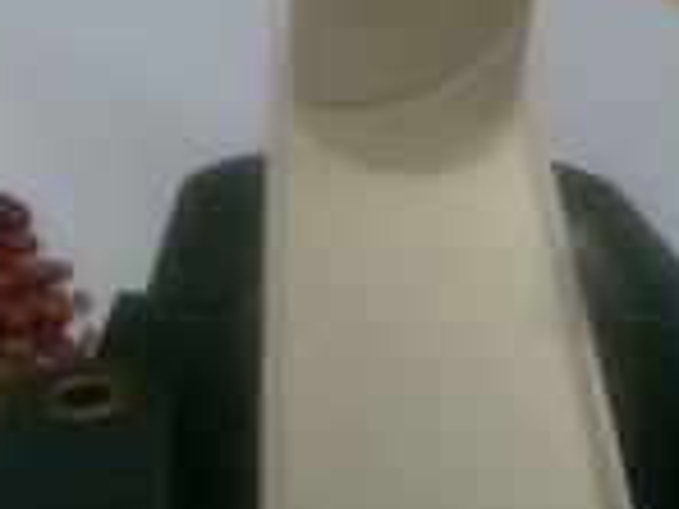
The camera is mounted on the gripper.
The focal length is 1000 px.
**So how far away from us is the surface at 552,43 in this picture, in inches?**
14.6in

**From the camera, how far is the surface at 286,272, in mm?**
90mm

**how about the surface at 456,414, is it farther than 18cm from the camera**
no

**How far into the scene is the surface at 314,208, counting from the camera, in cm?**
9.5cm

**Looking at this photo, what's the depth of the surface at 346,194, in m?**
0.096m

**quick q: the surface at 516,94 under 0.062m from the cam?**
no

